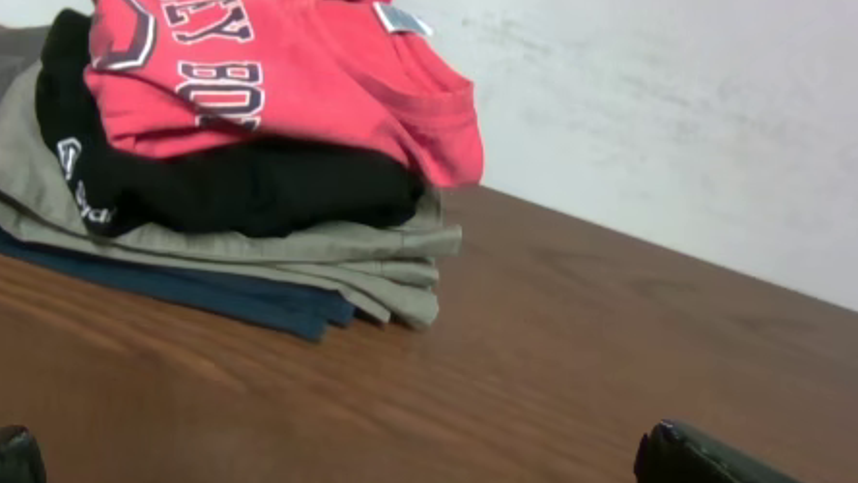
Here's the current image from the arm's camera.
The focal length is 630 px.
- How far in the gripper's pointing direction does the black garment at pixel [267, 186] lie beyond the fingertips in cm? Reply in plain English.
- 24.6 cm or so.
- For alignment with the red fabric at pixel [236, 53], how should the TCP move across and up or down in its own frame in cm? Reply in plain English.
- That's 5.8 cm to the left and 1.1 cm up.
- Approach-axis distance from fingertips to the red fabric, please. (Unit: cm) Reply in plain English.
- Looks like 28.2 cm.
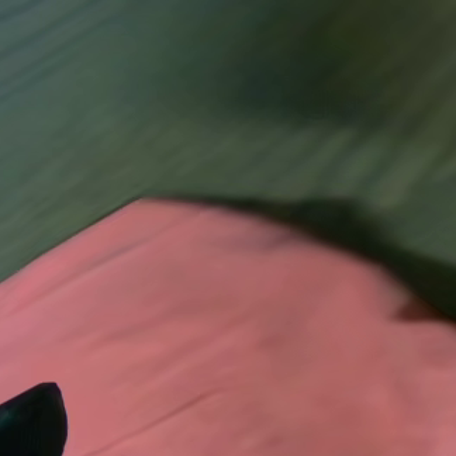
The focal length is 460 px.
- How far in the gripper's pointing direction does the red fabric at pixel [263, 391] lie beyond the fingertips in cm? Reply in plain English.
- 14.0 cm or so.
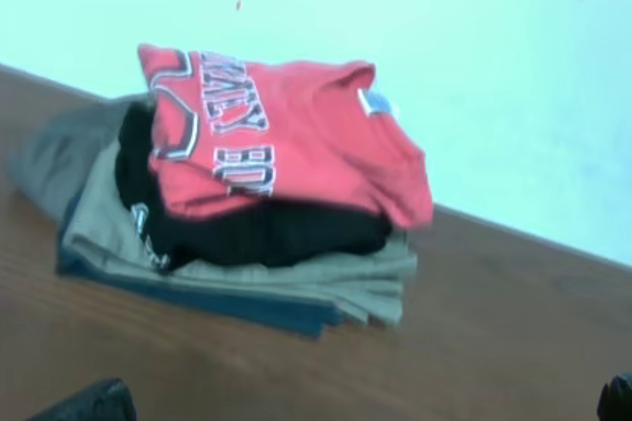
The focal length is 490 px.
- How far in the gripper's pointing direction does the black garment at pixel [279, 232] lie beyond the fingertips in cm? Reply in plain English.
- 27.2 cm or so.
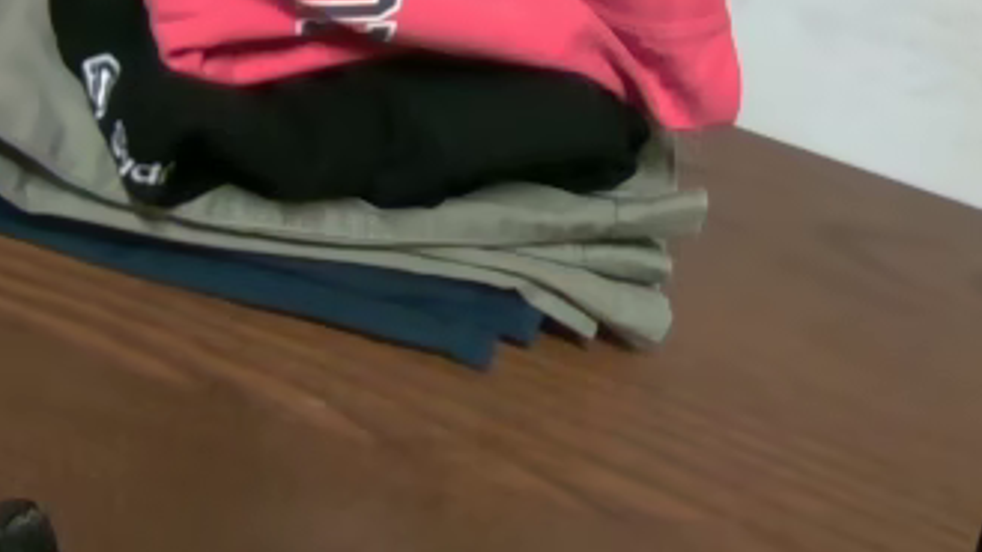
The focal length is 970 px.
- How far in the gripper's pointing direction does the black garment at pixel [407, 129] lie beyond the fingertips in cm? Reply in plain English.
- 24.6 cm or so.
